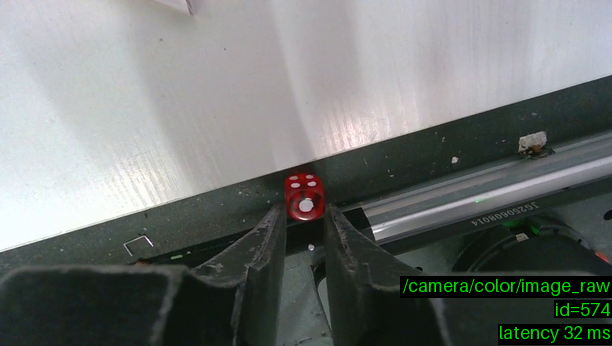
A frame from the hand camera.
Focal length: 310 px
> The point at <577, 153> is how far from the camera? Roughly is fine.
~16 centimetres.
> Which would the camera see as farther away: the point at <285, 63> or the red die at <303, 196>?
The red die at <303, 196>.
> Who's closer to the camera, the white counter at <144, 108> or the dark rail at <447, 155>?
The white counter.
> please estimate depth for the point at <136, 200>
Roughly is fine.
~13 centimetres.
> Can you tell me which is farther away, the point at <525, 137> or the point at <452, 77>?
The point at <525, 137>.
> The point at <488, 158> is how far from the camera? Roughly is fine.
~16 centimetres.
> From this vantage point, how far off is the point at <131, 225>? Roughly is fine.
~15 centimetres.
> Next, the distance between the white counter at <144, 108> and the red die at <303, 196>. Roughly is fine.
~7 centimetres.
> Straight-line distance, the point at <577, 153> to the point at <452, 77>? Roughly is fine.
~9 centimetres.
